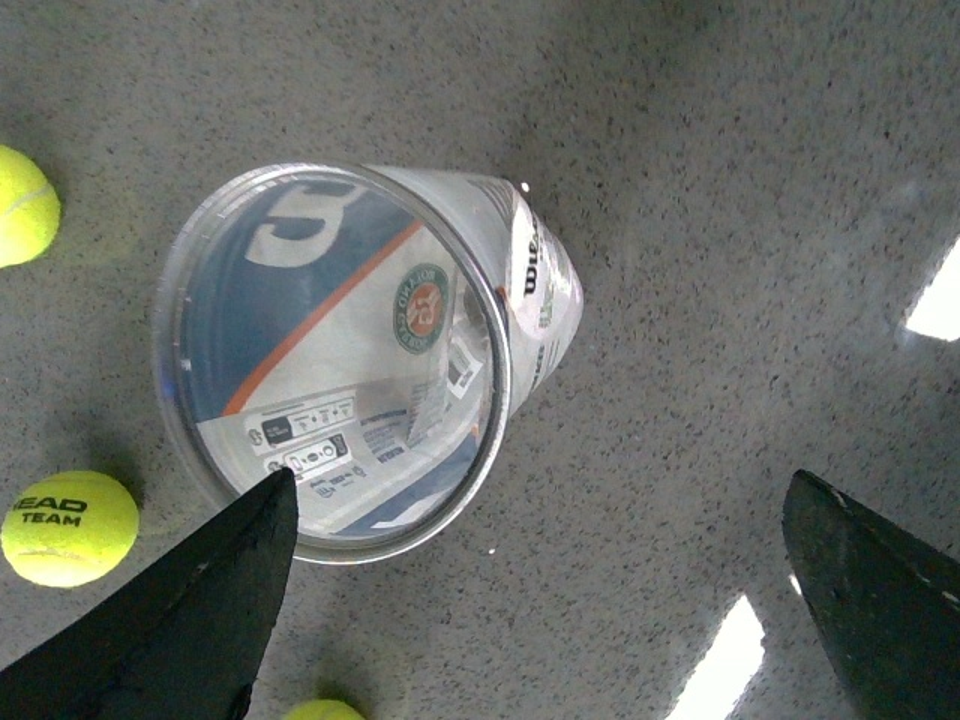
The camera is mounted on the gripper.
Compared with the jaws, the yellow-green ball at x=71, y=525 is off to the left.
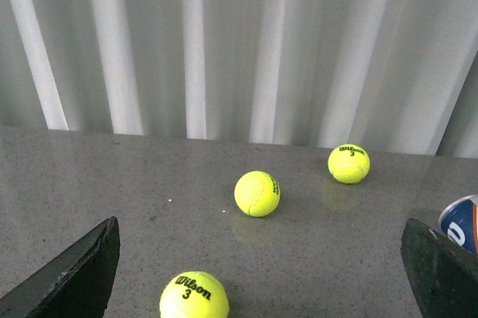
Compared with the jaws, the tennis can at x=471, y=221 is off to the right.
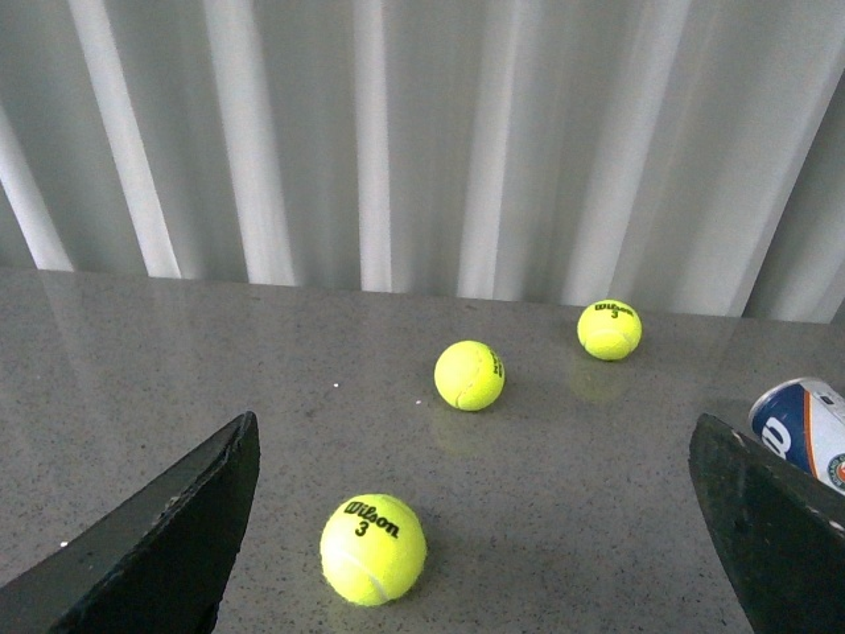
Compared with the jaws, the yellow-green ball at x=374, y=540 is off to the left.
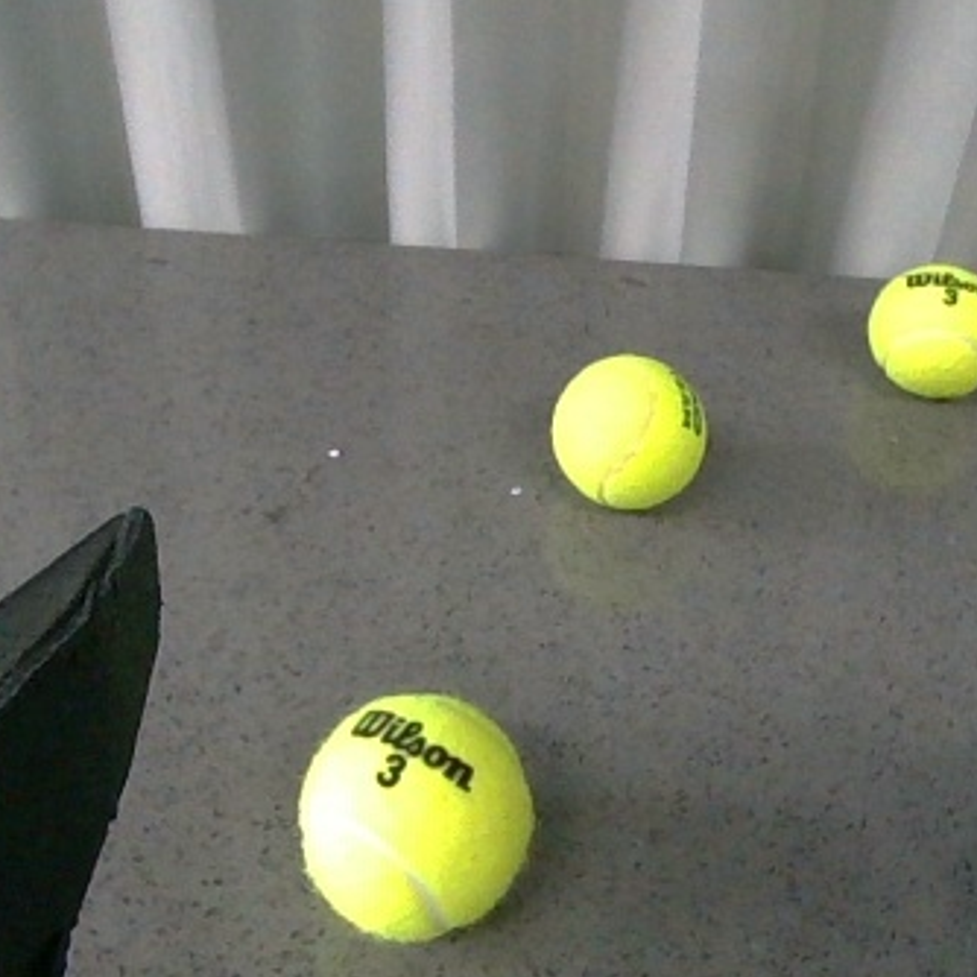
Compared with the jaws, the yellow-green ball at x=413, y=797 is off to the left.
